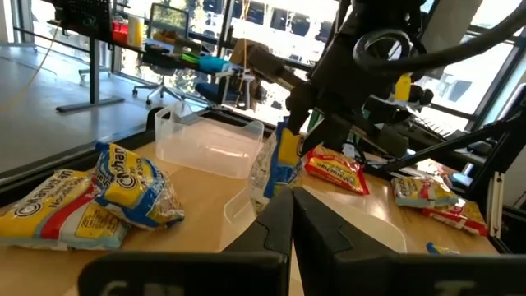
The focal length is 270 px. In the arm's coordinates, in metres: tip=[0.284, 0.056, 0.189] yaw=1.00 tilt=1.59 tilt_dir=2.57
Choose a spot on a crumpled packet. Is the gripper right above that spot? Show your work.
Crumpled packet: pixel (275, 165)
Spot straight below the gripper: below the picture
Gap right in the picture ≈ 0.014 m
Gap up in the picture ≈ 0.150 m
Picture right, in the arm's axes = (cos(yaw), sin(yaw)) = (cos(1.00), sin(1.00)) = (0.540, 0.841)
Picture up, in the arm's axes = (-sin(yaw), cos(yaw)) = (-0.841, 0.540)
Move = gap right × picture right + gap up × picture up = 0.014 × (0.540, 0.841) + 0.150 × (-0.841, 0.540) = (-0.119, 0.093) m
Goal = tip + move = (0.284, 0.056) + (-0.119, 0.093) = (0.165, 0.149) m
Distance to move = √((-0.119)² + 0.093²) = 0.151 m
Lined up (within 0.02 m)? 0.151 ≥ 0.02, so no
